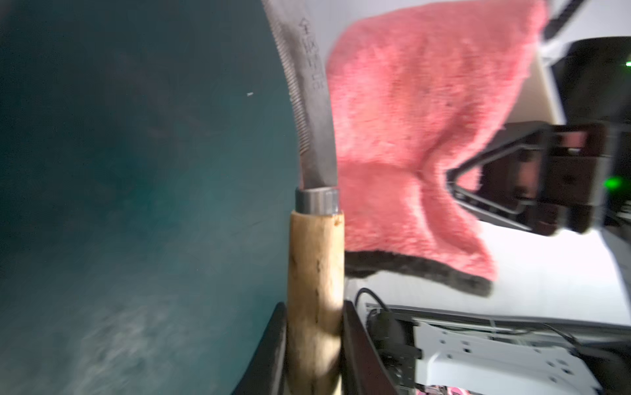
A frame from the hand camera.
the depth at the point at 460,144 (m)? The point at 460,144 sits about 0.126 m away.
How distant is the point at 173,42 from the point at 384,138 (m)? Somewhere around 0.173 m.
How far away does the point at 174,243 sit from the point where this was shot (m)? Depth: 0.158 m.
